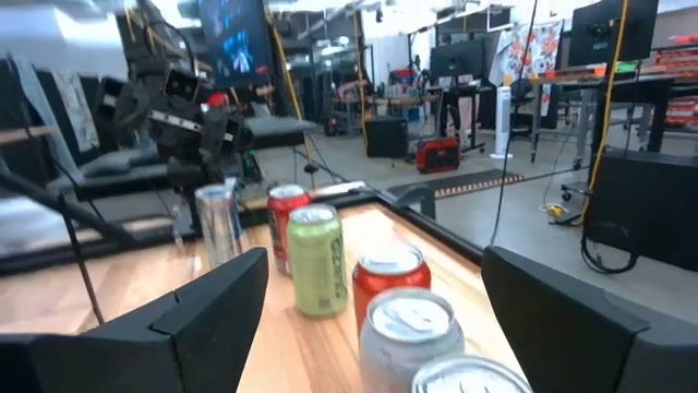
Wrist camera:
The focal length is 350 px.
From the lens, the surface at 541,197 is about 3.05 m away.
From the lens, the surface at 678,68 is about 2.35 m away.
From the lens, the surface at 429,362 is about 0.18 m away.
